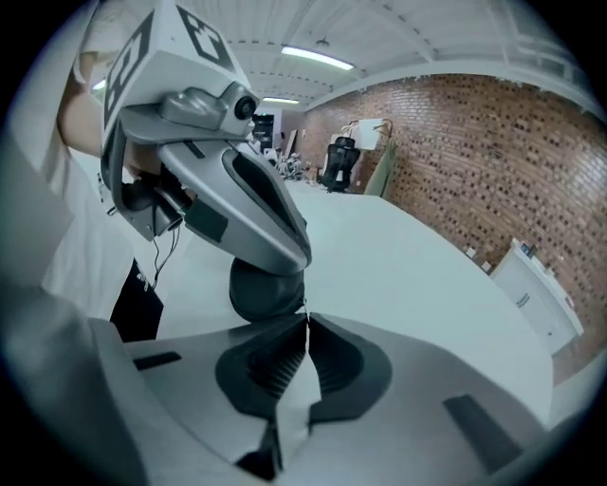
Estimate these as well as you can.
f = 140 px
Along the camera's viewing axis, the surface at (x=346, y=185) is 2.097 metres out.
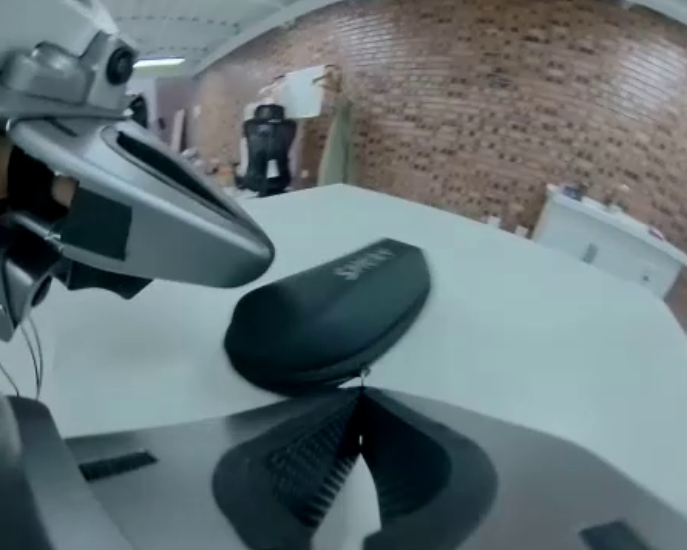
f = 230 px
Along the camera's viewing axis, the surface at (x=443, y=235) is 0.351 metres out.
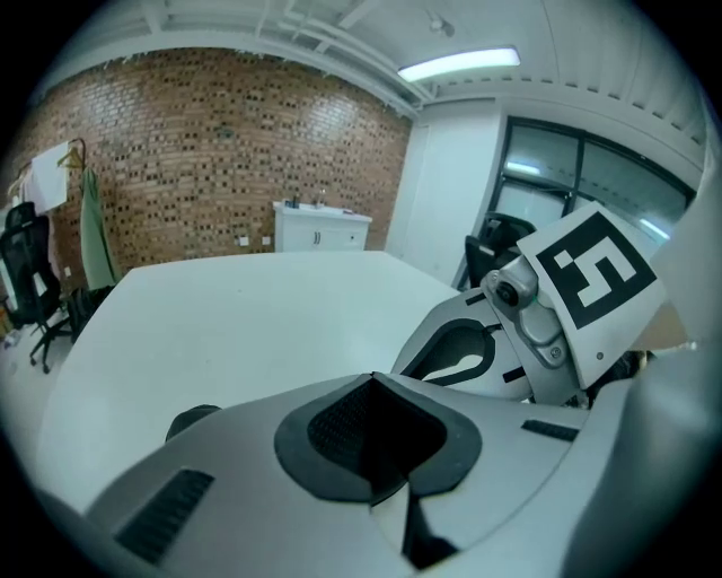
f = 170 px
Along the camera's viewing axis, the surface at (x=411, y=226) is 2.325 metres out.
